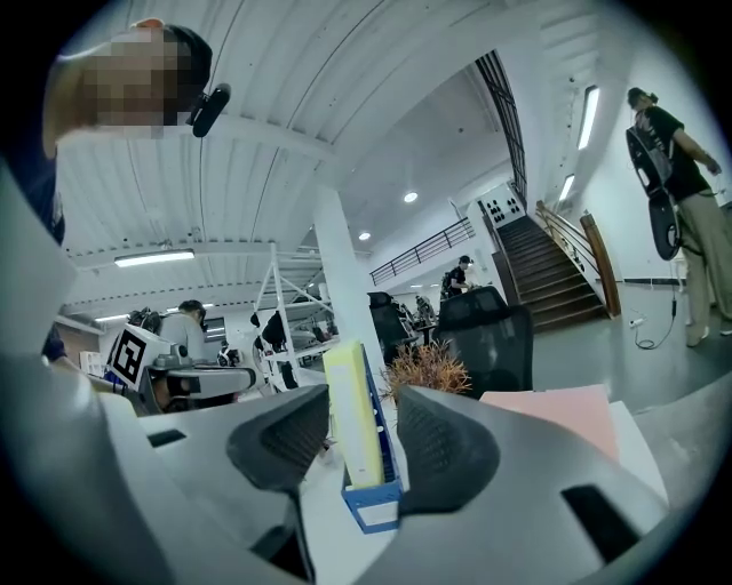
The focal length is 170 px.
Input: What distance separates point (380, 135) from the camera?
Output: Maybe 1158 mm.
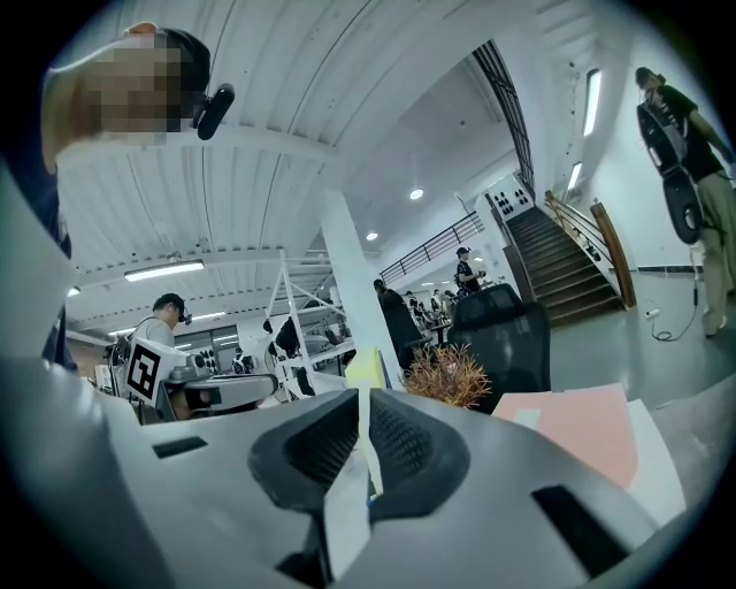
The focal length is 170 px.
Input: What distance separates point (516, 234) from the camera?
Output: Maybe 3668 mm.
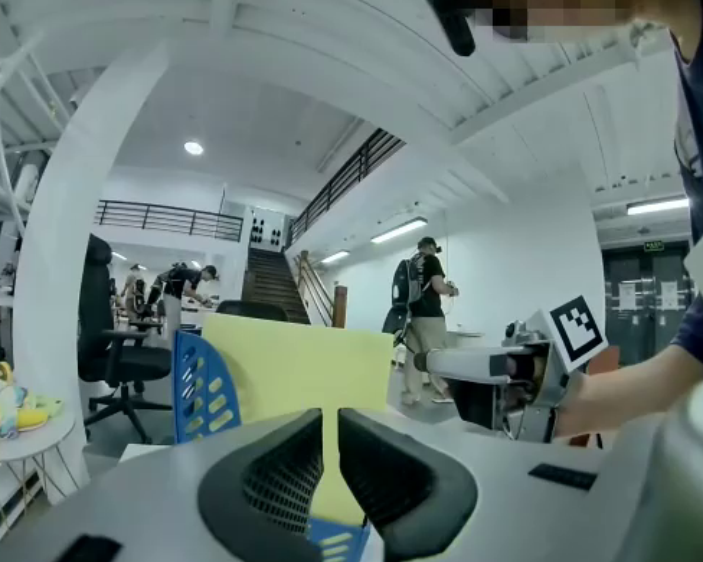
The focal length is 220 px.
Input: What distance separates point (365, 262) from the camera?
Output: Maybe 4786 mm.
